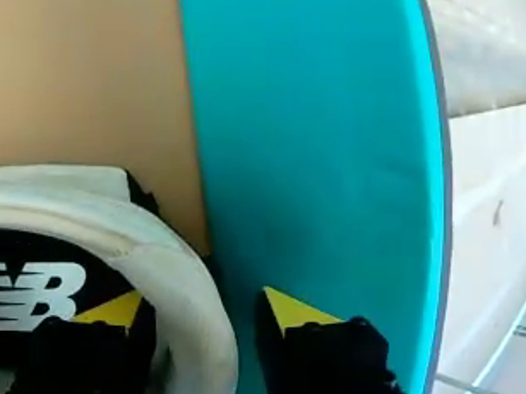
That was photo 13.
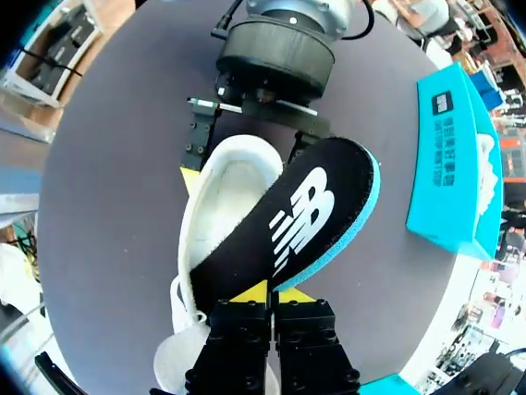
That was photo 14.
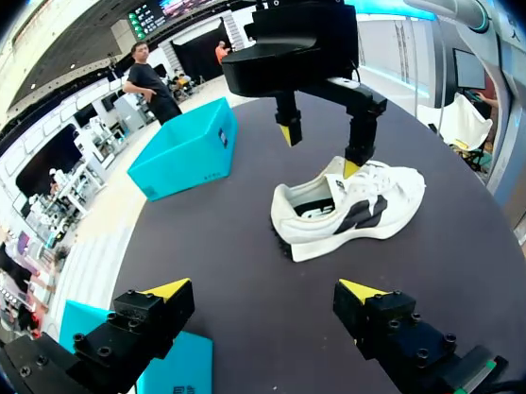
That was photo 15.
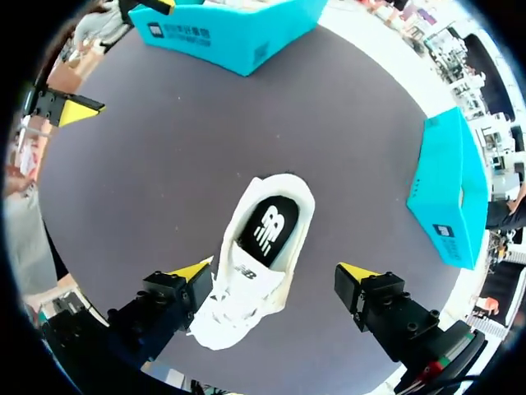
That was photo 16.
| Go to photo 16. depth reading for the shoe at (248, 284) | 6.2 in |
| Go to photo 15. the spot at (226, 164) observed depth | 21.6 in |
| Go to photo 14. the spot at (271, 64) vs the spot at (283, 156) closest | the spot at (271, 64) |
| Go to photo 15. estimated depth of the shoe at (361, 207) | 10.2 in |
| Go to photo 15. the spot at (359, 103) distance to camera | 5.3 in |
